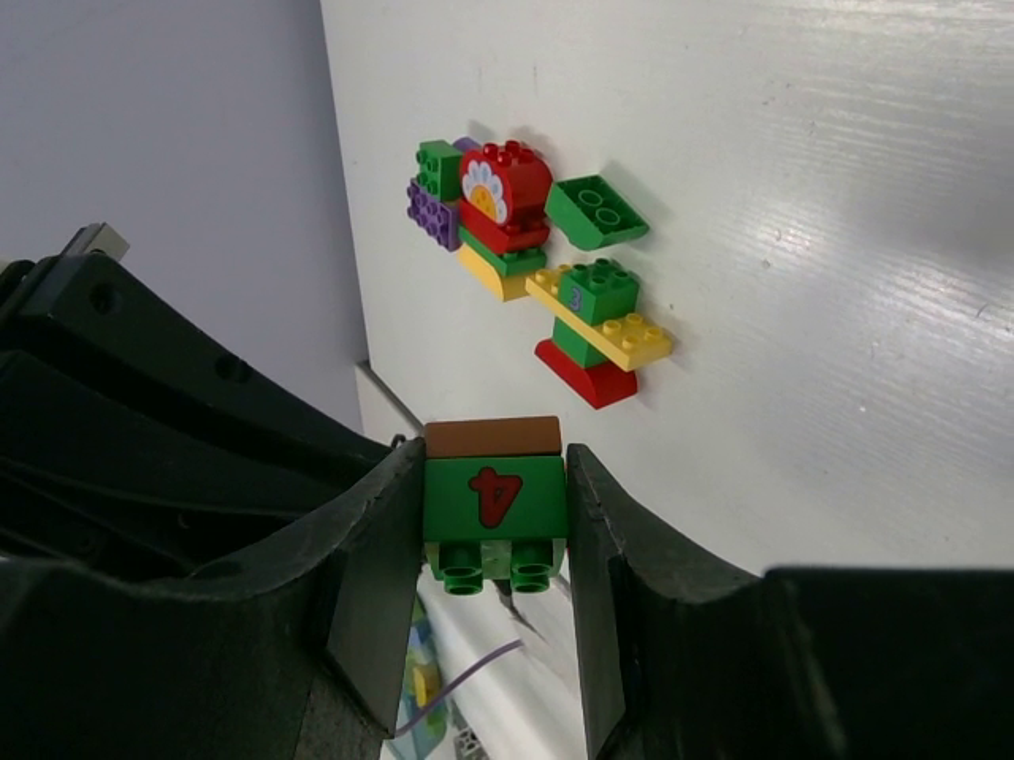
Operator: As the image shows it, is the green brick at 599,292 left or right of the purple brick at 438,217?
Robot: Right.
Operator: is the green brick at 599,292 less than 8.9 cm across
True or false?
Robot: True.
